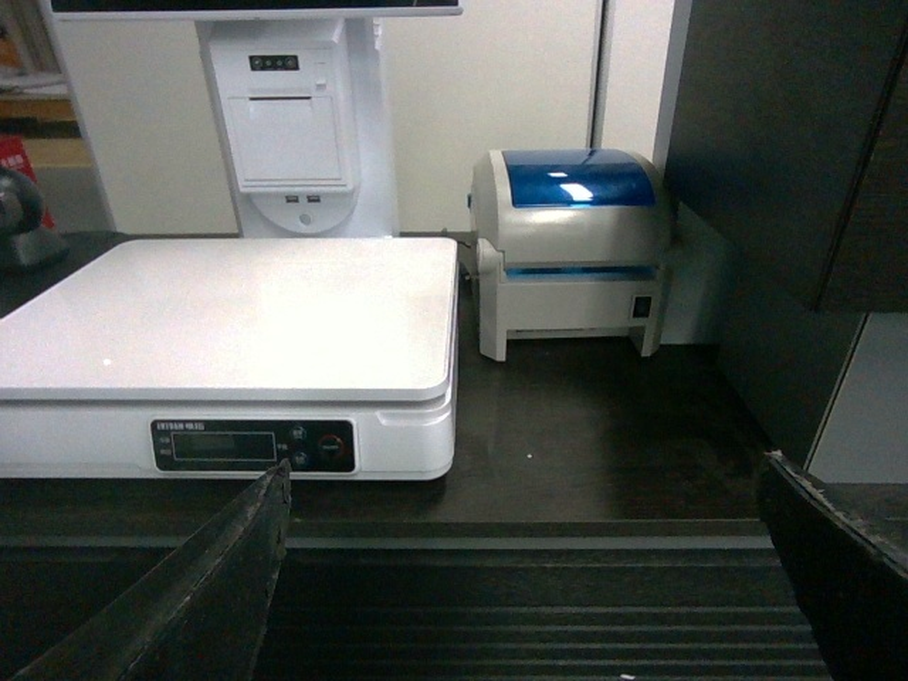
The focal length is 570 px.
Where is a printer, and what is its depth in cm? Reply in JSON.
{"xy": [571, 248], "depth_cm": 49.4}
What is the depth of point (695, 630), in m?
0.422
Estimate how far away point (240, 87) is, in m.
0.564
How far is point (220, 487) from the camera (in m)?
0.399
